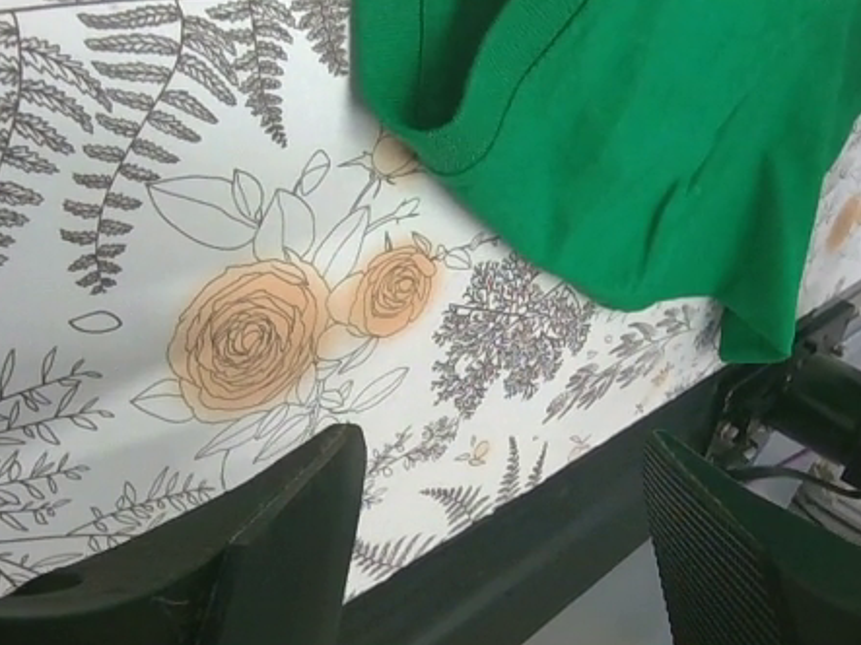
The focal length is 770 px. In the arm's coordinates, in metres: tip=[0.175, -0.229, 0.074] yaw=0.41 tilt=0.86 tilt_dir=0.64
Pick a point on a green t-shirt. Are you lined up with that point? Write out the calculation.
Green t-shirt: pixel (632, 67)
Spot straight below the gripper: (306, 318)
Offset right in the picture ≈ 0.092 m
Offset up in the picture ≈ 0.041 m
Picture right, in the arm's axes = (cos(yaw), sin(yaw)) = (cos(0.41), sin(0.41)) = (0.917, 0.399)
Picture up, in the arm's axes = (-sin(yaw), cos(yaw)) = (-0.399, 0.917)
Move = offset right * picture right + offset up * picture up = 0.092 * (0.917, 0.399) + 0.041 * (-0.399, 0.917) = (0.068, 0.074) m
New position = tip + move = (0.175, -0.229) + (0.068, 0.074) = (0.243, -0.155) m
Length of the move = sqrt(0.068^2 + 0.074^2) = 0.100 m
Lined up (within 0.02 m)? 0.100 >= 0.02, so no
